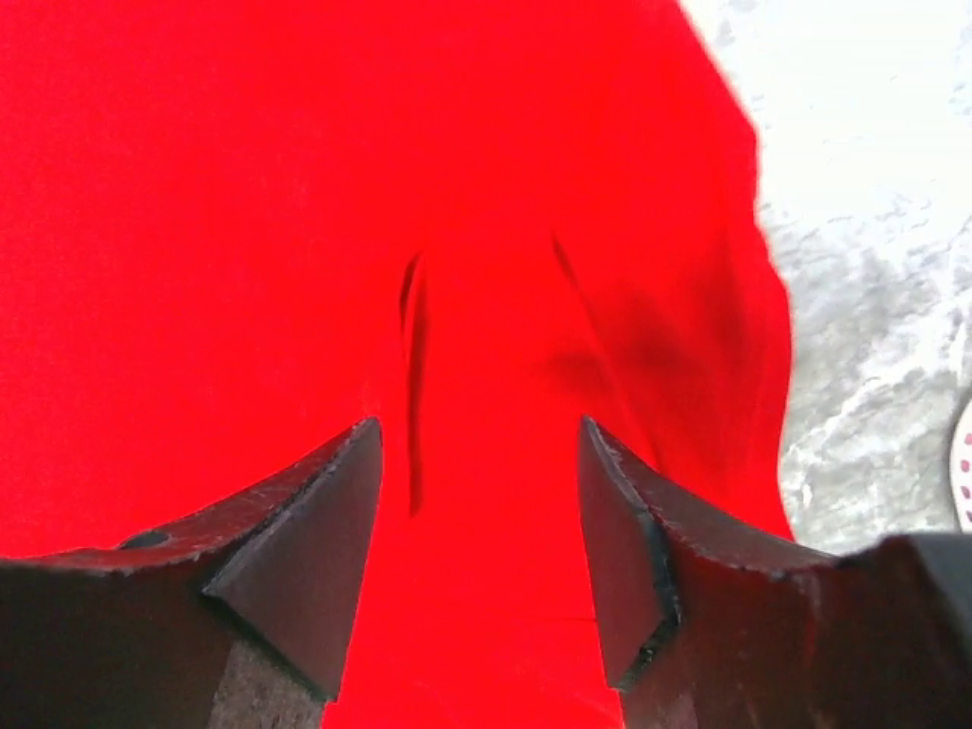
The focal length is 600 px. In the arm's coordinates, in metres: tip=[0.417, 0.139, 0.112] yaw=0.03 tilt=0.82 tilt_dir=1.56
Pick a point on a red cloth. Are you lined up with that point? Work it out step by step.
Red cloth: at (231, 173)
Going straight down, the gripper lands at: (477, 394)
Offset right in the picture ≈ -0.096 m
Offset up in the picture ≈ 0.087 m
Picture right, in the arm's axes = (cos(yaw), sin(yaw)) = (cos(0.03), sin(0.03)) = (1.000, 0.030)
Picture up, in the arm's axes = (-sin(yaw), cos(yaw)) = (-0.030, 1.000)
Move = offset right × picture right + offset up × picture up = -0.096 × (1.000, 0.030) + 0.087 × (-0.030, 1.000) = (-0.099, 0.084) m
Goal = tip + move = (0.417, 0.139) + (-0.099, 0.084) = (0.318, 0.223) m
Length of the move = √((-0.099)² + 0.084²) = 0.130 m
Lined up (within 0.02 m)? 0.130 ≥ 0.02, so no
